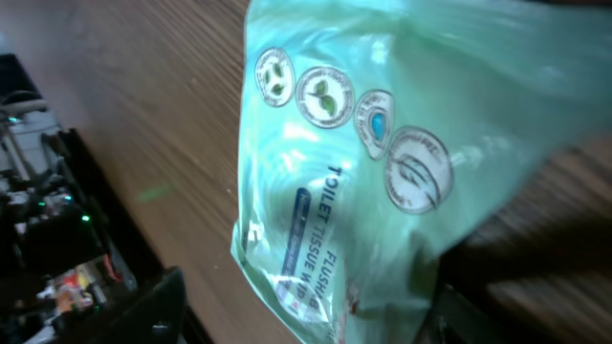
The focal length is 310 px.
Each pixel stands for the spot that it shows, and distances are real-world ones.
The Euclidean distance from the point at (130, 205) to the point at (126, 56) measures 0.19 meters.
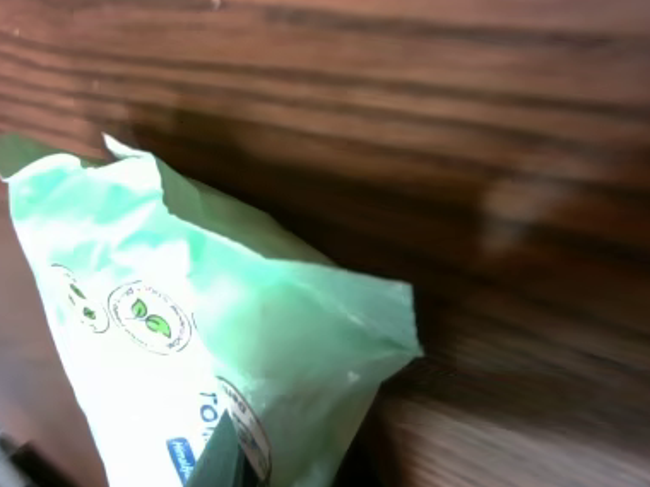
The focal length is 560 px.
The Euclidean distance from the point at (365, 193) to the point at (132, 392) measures 0.06 meters.
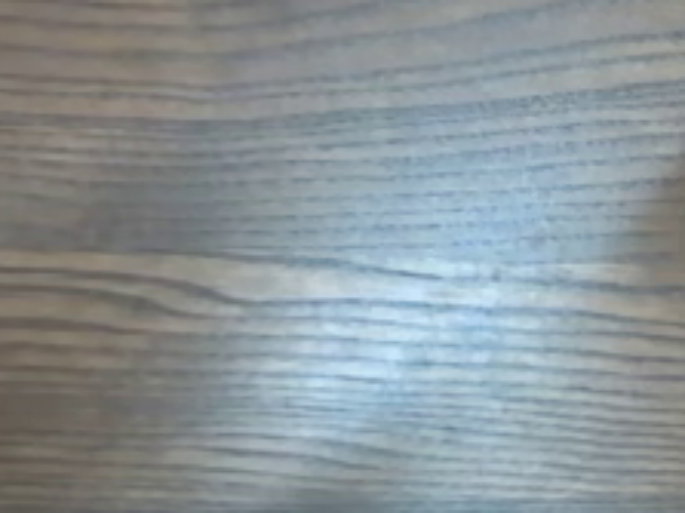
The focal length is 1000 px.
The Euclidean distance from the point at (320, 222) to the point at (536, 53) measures 0.09 meters.
